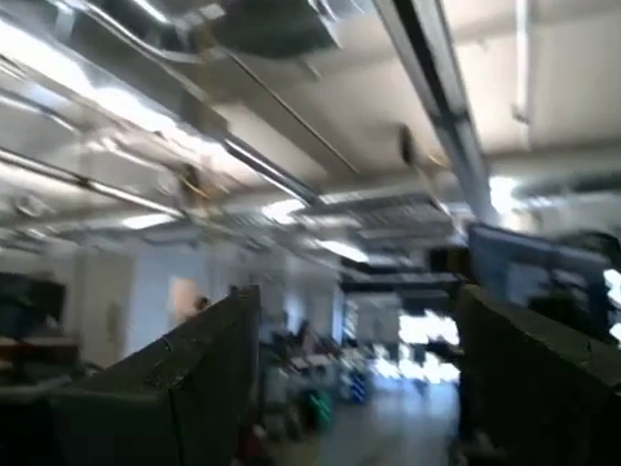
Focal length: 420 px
Q1. Depth comparison between pixel (619, 111) and pixel (562, 408): which is farther?
A1. pixel (619, 111)

Q2. Compare the depth of pixel (573, 268) and pixel (549, 352). Which is farther?
A2. pixel (573, 268)

Q3. Please tell me the depth of pixel (190, 48) as seen from the camera. Measure in millimeters. A rough figure will do.
A3. 2158 mm

Q4. what depth is pixel (329, 334) at
Measure in millimeters. A rough figure will do.
A4. 5019 mm

Q5. How much is the distance from pixel (329, 334) to pixel (562, 408) (millimeters)? A rough figure will do.
A5. 5099 mm

Q6. Tell me the distance between the camera and pixel (180, 395). Measure in millimeters. A rough figure will do.
A6. 61 mm

Q7. I'd like to know the distance between pixel (190, 48) and pixel (619, 111). Measure in millimeters. A rough figure will do.
A7. 3143 mm

Q8. Could you work out the distance between pixel (573, 268) and pixel (180, 395) (millimeters)? A rough figure will do.
A8. 1390 mm

